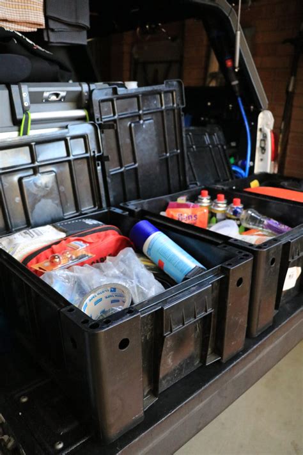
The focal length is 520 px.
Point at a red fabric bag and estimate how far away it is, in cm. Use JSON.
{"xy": [78, 249], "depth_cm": 115.7}
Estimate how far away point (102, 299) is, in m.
1.005
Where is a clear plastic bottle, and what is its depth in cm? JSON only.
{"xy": [261, 222], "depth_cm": 138.6}
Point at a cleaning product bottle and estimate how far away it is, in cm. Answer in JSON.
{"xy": [164, 251], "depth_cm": 115.9}
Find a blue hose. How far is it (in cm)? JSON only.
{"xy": [247, 136], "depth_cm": 202.4}
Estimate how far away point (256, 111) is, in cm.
198.6
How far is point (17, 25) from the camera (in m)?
1.385
